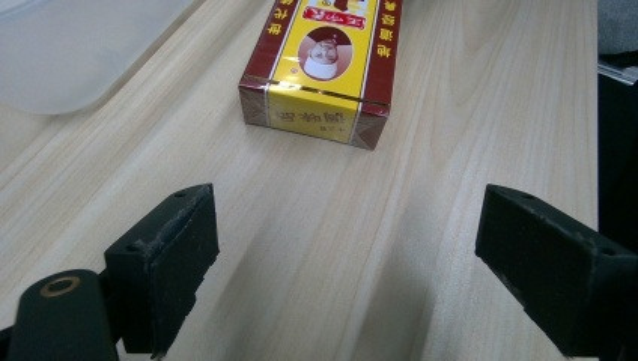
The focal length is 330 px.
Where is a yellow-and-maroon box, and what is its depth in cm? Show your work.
Pixel: (315, 84)
Edges: (250, 58), (393, 75)
Apparent size = sqrt((393 - 250)**2 + (75 - 58)**2) = 144 px
Actual size ~ 5.7 cm
Distance = focal length * actual size / apparent size = 330 * 5.7 / 144 = 13.1 cm
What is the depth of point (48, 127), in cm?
13.5
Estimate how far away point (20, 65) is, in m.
0.15
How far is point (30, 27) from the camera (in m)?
0.16
